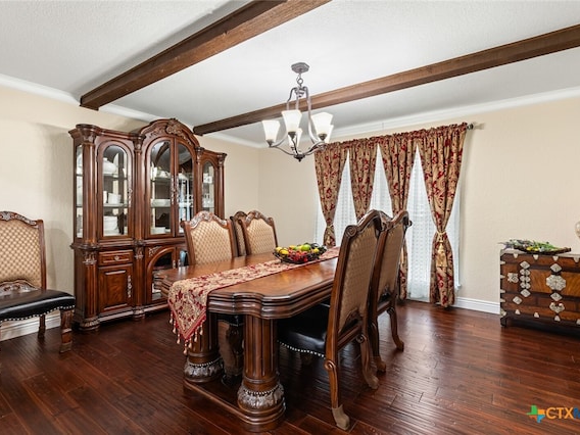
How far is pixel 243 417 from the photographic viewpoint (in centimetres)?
176

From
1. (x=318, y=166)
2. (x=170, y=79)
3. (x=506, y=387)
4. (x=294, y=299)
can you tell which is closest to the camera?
(x=294, y=299)

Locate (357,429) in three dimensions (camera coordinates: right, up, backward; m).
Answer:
(0.36, -1.11, -1.71)

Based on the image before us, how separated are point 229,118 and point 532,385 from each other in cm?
387

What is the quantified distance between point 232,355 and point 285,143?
12.2ft

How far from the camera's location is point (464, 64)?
2.48 meters

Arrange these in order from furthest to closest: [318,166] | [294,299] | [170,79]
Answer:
[318,166], [170,79], [294,299]

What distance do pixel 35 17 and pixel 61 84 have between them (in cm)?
117

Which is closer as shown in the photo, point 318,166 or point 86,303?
point 86,303

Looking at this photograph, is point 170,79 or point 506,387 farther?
point 170,79

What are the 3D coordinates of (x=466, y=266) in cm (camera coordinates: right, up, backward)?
(205, -57, -381)

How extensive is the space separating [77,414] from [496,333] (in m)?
3.35

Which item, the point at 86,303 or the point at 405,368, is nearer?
the point at 405,368

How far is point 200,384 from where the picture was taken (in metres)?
2.09

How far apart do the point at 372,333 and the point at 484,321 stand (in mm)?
1840

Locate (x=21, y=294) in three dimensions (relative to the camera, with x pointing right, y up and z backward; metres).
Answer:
(-2.14, -0.62, -2.58)

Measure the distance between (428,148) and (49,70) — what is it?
152 inches

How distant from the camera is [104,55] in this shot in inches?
96.4

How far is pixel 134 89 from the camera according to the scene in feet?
9.19

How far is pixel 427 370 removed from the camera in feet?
7.65

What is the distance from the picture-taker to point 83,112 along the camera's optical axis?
3.41m

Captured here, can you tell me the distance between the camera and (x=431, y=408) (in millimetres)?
1879

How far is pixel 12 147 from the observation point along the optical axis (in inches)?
116
